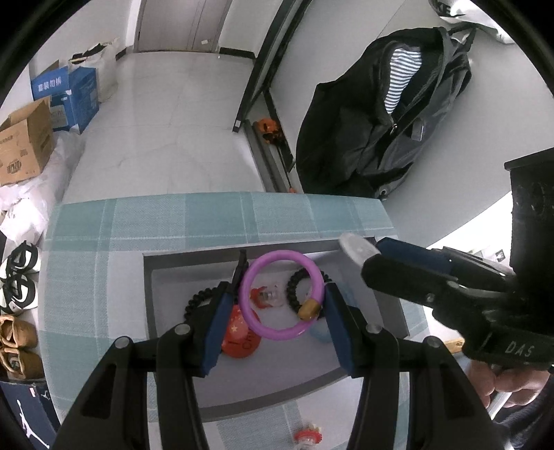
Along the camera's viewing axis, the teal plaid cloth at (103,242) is 15 cm out.
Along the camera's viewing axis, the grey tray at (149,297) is 10 cm out.
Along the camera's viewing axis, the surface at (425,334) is 22 cm out.
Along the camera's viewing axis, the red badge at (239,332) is 14 cm out.
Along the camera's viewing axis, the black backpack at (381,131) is 29 cm out.
